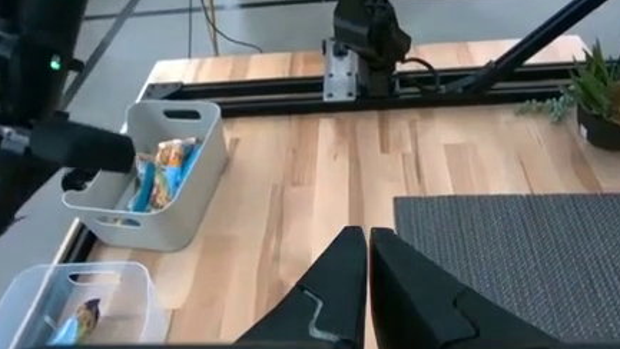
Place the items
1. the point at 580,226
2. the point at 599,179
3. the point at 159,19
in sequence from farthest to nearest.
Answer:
the point at 159,19, the point at 599,179, the point at 580,226

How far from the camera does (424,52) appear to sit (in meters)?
0.78

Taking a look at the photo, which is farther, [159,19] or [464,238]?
[159,19]

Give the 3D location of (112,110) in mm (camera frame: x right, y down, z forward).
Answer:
(-950, -308, 2249)

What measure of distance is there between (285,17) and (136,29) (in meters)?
0.91

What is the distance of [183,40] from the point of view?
2650 mm

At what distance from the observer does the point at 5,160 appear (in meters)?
0.32

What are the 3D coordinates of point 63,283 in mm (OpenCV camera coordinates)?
(-268, 119, 512)

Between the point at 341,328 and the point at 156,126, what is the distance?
65.2 cm

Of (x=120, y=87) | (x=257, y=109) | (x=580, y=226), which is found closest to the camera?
(x=580, y=226)

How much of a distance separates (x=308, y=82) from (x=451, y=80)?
22.5cm

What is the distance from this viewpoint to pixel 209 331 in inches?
18.97

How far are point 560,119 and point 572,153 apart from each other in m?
0.07

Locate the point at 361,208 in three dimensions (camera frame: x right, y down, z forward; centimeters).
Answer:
(6.4, 4.1, 57.2)

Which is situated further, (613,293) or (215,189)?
(215,189)

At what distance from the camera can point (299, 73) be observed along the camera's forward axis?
2.577ft

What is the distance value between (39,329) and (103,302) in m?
0.06

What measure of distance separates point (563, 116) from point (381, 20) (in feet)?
0.95

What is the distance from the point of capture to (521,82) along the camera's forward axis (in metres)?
0.69

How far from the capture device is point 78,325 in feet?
1.55

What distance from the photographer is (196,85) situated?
78.3 cm

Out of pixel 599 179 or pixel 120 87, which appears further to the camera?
pixel 120 87

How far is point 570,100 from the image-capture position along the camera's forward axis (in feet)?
2.07
